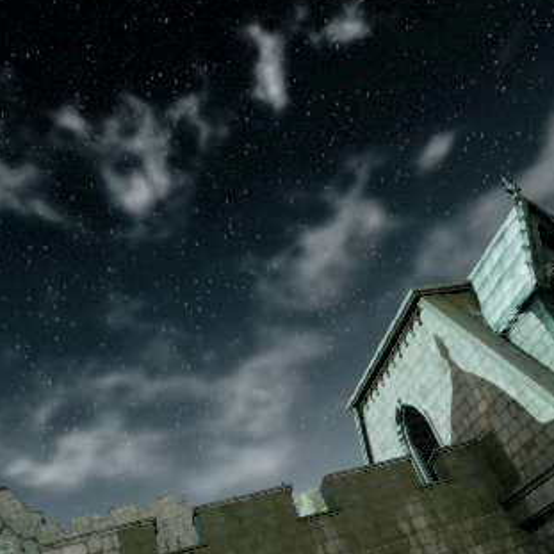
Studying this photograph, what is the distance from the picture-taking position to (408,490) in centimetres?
1312

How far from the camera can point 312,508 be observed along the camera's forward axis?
4878 centimetres

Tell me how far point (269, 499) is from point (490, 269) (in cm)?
874

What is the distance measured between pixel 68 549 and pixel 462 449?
9.74 m

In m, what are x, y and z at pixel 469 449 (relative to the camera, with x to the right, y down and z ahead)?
(5.04, 4.59, 14.26)

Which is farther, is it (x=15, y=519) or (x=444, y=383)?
(x=15, y=519)

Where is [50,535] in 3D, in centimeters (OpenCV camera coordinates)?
(-1817, 2096, 4303)

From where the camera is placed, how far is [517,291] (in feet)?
45.5

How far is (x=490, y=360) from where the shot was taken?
541 inches

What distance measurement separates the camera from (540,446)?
490 inches

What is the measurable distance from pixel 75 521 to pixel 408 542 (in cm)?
4007

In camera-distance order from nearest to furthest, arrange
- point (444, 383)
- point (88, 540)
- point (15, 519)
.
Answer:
point (88, 540) → point (444, 383) → point (15, 519)

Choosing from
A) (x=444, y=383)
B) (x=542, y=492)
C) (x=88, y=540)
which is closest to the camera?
(x=88, y=540)

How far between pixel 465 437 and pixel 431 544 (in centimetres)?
356

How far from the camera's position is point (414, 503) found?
12917 mm

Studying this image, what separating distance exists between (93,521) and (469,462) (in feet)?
130

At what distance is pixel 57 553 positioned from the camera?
10752 millimetres

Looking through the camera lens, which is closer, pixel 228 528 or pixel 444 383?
pixel 228 528

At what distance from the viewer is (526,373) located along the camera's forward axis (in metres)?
12.7

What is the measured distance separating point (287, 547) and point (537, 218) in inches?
407

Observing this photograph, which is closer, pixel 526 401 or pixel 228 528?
pixel 228 528

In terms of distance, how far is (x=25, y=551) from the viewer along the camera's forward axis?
1559 inches

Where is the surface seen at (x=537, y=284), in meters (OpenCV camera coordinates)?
(5.96, 0.29, 13.12)
